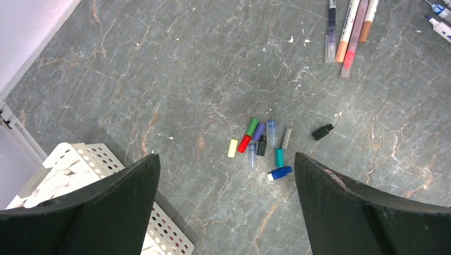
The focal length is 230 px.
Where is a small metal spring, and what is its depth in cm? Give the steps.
Location: (287, 134)
Opposite edges: (284, 149), (288, 128)
Apparent size = sqrt((288 - 284)^2 + (149 - 128)^2) = 21 px
Actual size ≈ 3.6 cm
Depth = focal length * actual size / apparent size = 230 * 3.6 / 21 = 39.4 cm
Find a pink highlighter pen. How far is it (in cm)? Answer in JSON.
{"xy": [350, 56], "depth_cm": 35.0}
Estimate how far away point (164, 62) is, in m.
0.418
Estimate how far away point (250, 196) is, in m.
0.398
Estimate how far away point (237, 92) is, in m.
0.394
